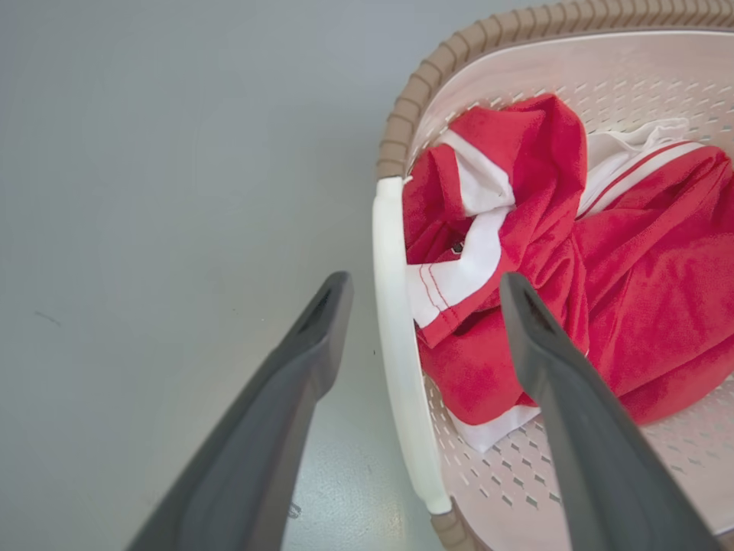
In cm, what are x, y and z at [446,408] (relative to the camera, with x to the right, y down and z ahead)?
(4.4, 7.3, 20.4)

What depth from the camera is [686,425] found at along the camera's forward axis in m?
0.198

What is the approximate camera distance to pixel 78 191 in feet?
0.853

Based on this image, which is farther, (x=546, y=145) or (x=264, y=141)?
(x=264, y=141)

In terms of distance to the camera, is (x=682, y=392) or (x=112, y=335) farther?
(x=112, y=335)

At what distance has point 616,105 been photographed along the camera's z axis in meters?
0.189

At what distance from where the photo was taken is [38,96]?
0.257 meters

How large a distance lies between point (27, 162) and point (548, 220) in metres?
0.324

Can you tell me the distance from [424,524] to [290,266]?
21.5 cm

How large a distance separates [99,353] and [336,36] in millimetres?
272

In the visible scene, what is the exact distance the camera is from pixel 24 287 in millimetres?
260

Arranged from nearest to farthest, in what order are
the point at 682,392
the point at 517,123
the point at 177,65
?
the point at 517,123
the point at 682,392
the point at 177,65

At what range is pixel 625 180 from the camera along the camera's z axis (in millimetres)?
212

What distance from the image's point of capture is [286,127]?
265 millimetres

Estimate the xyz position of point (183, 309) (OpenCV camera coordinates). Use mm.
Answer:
(-122, 22, 265)

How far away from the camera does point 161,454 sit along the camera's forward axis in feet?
0.873

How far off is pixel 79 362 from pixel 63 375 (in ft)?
0.044

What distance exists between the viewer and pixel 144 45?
259 millimetres

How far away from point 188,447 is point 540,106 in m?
0.300

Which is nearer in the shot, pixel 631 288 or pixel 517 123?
pixel 517 123

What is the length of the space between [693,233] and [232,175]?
30.5 centimetres

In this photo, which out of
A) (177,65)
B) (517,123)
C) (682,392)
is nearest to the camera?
(517,123)

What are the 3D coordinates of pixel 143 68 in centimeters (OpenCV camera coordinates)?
(-15.1, -14.0, 26.0)
